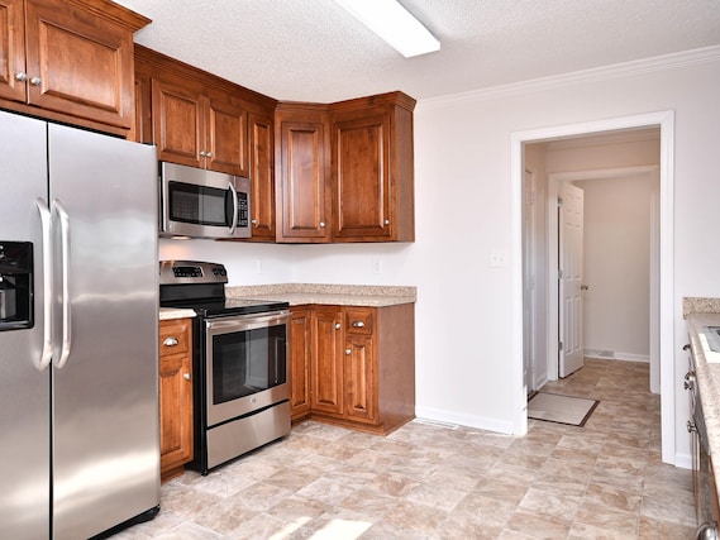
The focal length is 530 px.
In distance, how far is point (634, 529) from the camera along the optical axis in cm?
233

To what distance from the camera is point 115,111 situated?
7.70 ft

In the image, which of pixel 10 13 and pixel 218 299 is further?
pixel 218 299

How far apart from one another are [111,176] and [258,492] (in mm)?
1690

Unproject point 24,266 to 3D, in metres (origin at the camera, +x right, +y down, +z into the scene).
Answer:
(-1.21, -0.01, 1.86)

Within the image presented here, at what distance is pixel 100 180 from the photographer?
2.11 m

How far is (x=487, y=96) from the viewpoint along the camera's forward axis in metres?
3.66

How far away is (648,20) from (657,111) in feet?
2.27

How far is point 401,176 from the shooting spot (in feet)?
12.5

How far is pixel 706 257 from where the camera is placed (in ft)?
9.97

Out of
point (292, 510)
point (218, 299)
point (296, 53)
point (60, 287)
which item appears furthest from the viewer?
point (218, 299)

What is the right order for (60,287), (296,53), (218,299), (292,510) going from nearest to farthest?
(60,287) < (292,510) < (296,53) < (218,299)

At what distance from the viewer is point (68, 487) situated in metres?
2.03

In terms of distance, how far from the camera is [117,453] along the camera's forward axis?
220 centimetres

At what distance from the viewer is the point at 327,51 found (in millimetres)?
2894

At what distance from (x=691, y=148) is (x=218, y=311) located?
2.83m

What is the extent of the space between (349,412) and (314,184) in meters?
1.68

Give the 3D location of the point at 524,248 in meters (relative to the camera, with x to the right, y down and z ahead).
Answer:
(1.43, -0.19, 4.64)

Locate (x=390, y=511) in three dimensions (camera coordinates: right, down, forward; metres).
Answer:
(0.14, 1.14, 2.49)

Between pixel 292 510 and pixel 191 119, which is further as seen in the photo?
pixel 191 119

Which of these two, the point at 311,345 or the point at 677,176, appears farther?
the point at 311,345

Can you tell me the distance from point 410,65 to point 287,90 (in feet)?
3.05

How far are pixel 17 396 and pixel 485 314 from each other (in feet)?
9.24
